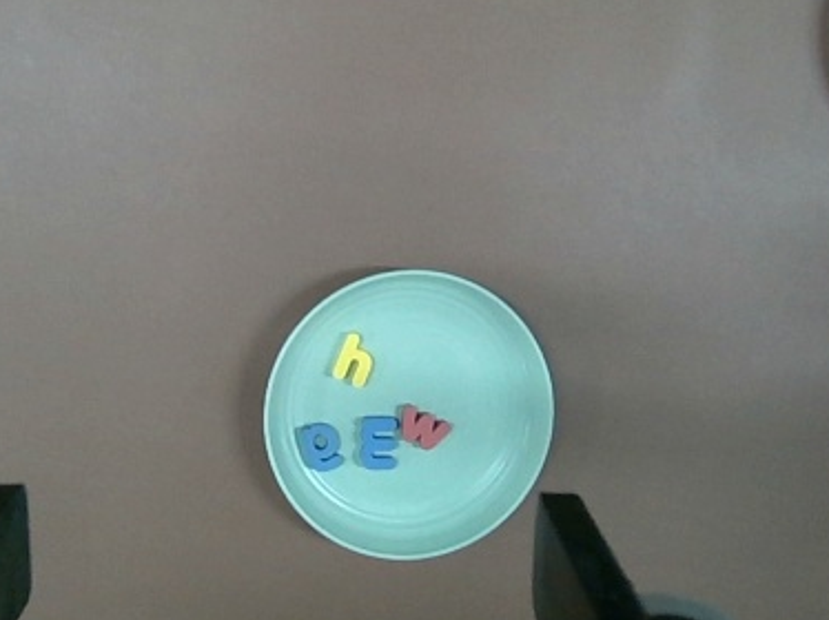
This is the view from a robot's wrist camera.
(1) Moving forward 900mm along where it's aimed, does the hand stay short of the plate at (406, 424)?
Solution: No
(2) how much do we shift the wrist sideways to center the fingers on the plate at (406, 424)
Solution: About 58mm to the right.
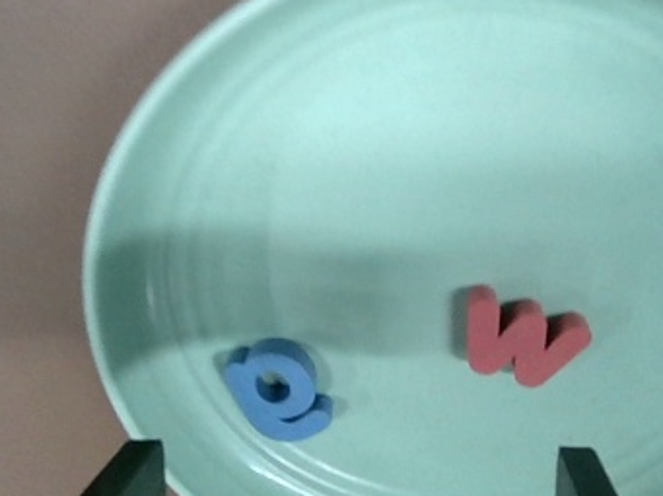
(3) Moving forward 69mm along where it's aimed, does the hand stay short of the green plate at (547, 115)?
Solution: No
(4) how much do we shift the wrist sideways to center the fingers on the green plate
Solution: About 45mm to the right.
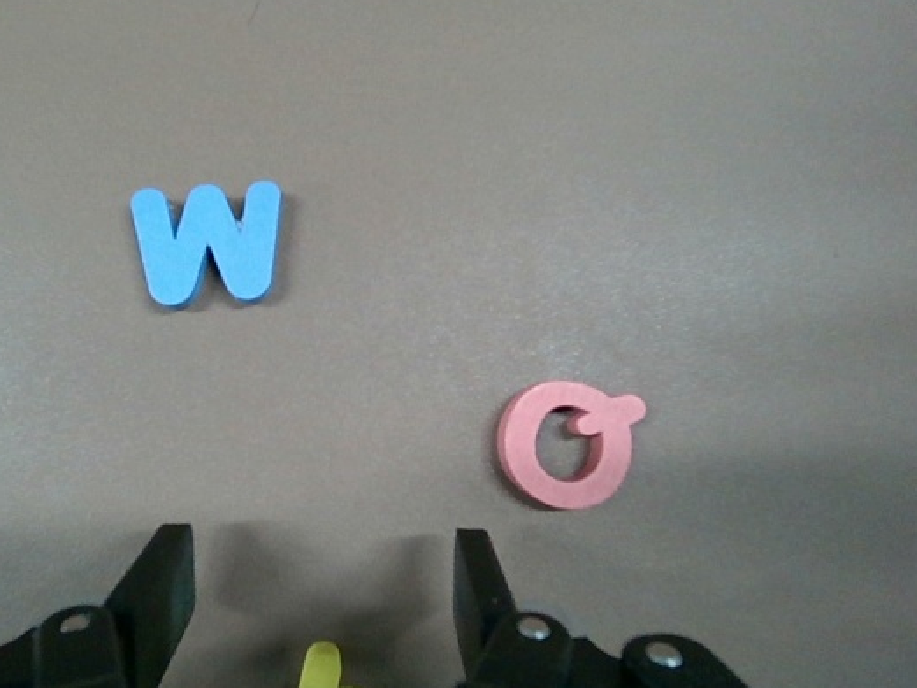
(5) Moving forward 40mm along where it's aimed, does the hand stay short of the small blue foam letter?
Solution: No
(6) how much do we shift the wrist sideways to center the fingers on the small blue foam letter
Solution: About 38mm to the left.
